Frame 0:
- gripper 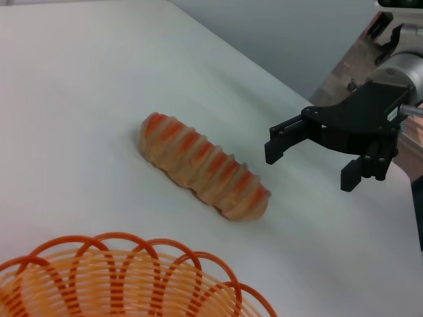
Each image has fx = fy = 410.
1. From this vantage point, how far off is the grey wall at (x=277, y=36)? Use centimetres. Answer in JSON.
{"estimate_cm": 80.3}
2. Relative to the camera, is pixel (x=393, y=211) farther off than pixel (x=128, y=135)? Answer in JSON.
{"estimate": true}
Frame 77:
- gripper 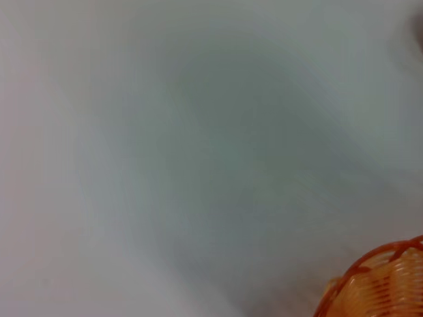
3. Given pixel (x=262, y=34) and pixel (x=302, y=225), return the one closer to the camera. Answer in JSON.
{"estimate": "pixel (x=302, y=225)"}
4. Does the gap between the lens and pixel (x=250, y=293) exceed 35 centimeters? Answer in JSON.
{"estimate": false}
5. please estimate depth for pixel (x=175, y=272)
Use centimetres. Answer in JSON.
{"estimate_cm": 22.9}
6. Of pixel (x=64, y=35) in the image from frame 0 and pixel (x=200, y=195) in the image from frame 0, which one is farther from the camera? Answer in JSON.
{"estimate": "pixel (x=64, y=35) in the image from frame 0"}
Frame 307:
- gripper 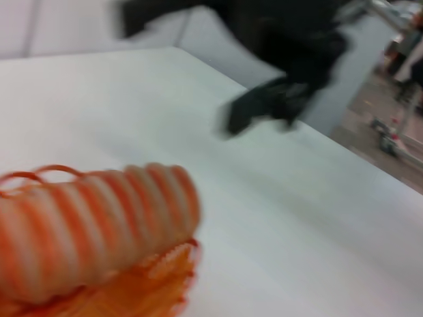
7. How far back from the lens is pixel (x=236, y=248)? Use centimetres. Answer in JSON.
{"estimate_cm": 37.0}
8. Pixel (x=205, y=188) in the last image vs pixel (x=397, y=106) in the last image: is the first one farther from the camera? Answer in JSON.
{"estimate": false}
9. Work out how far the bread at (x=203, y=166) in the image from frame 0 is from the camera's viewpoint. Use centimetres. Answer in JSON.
{"estimate_cm": 36.8}
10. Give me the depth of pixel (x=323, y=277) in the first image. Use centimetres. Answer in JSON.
{"estimate_cm": 38.6}
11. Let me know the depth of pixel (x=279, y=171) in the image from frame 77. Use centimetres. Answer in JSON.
{"estimate_cm": 25.9}
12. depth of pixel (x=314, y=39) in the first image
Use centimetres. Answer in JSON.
{"estimate_cm": 79.8}
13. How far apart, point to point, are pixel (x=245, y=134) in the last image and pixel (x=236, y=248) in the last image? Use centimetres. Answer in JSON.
{"estimate_cm": 26.2}
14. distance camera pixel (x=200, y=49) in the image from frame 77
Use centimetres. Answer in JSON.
{"estimate_cm": 28.6}
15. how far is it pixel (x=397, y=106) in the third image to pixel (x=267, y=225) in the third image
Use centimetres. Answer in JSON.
{"estimate_cm": 450.3}
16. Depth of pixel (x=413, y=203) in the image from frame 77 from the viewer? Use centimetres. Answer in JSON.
{"estimate_cm": 26.1}
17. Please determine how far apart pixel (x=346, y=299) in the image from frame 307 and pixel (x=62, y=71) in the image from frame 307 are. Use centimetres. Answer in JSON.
{"estimate_cm": 40.5}
